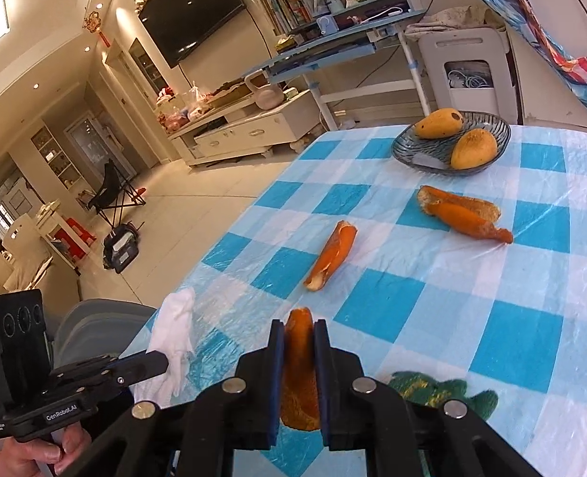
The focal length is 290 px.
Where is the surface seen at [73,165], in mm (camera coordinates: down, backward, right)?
(-1340, -3891, -3801)

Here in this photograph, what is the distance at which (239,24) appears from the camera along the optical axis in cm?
157.0

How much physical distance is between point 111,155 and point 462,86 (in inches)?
204.06

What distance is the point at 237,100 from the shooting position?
5.823ft

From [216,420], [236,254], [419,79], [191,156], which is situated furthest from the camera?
[191,156]

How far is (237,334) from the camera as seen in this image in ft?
0.836

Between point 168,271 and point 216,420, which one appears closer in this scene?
point 216,420

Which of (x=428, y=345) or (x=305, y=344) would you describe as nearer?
(x=305, y=344)

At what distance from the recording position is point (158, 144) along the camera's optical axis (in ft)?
12.834

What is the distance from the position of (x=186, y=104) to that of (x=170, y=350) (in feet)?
8.574

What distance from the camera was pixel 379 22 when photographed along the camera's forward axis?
28.08 inches

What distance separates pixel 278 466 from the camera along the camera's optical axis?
14.6 cm

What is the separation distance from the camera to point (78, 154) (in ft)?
12.976

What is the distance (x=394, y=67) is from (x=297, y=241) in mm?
1350

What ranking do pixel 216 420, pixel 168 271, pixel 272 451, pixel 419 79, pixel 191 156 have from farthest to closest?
pixel 191 156
pixel 168 271
pixel 419 79
pixel 272 451
pixel 216 420

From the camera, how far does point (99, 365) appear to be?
0.194m

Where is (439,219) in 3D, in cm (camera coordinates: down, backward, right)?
(-1.9, -24.5, 13.4)

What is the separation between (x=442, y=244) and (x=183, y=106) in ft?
9.086

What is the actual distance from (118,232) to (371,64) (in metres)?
2.158

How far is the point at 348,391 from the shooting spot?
0.074m

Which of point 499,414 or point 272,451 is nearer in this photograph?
point 499,414

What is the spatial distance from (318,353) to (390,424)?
0.040 meters

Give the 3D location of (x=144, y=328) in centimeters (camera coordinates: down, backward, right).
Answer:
(11.2, -32.7, -19.2)
